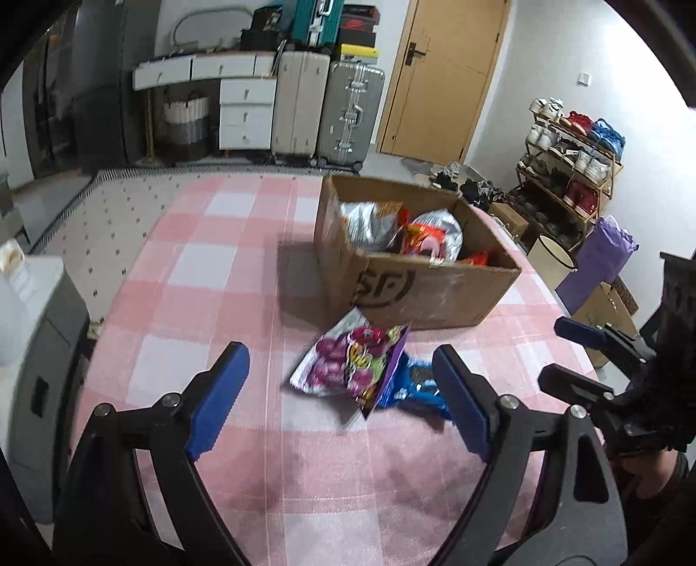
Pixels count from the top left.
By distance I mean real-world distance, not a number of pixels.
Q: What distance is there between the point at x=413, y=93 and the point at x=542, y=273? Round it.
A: 2.1 m
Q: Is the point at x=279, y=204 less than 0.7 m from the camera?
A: Yes
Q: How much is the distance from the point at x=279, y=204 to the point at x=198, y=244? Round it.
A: 0.2 m
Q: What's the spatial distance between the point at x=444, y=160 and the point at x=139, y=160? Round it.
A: 3.1 m
